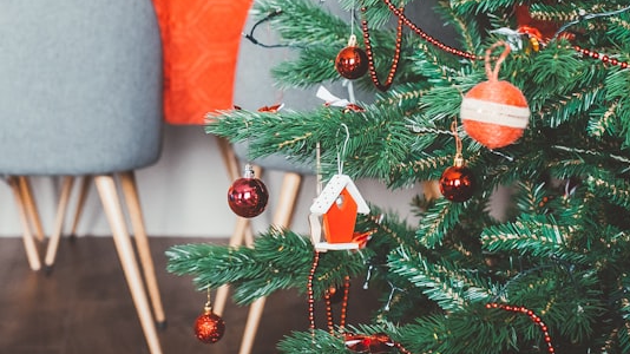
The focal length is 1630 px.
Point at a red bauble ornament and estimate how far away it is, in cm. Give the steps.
Location: (494, 109)
Edges: (493, 45), (496, 148)
Size in the image = sqrt((496 - 493)^2 + (148 - 45)^2) = 103 px
True size: about 12.9 cm
Depth = focal length * true size / size in the image = 1630 * 12.9 / 103 = 204.1 cm
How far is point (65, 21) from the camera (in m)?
2.901
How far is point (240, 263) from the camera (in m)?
2.241
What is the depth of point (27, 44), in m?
2.904
